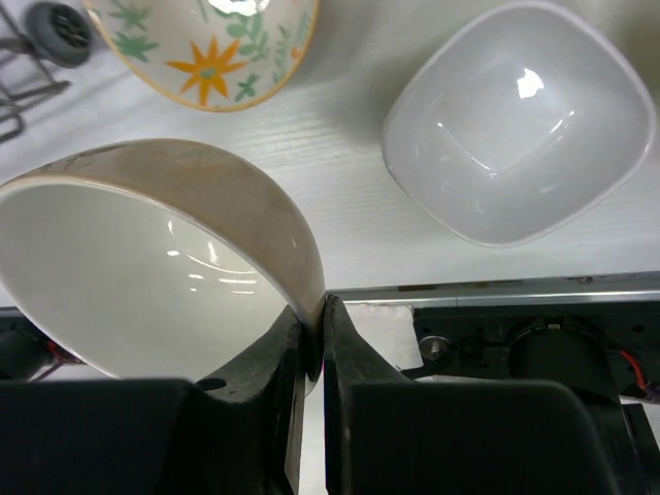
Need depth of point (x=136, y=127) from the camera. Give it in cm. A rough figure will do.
Roughly 30 cm.
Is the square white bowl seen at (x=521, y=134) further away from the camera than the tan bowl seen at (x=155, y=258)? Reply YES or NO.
YES
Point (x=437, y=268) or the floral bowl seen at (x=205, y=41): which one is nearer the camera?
The floral bowl seen at (x=205, y=41) is closer to the camera.
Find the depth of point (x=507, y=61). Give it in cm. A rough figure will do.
Its depth is about 20 cm.
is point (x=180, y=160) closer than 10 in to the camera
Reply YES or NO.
YES
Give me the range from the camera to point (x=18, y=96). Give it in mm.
Around 308 mm.
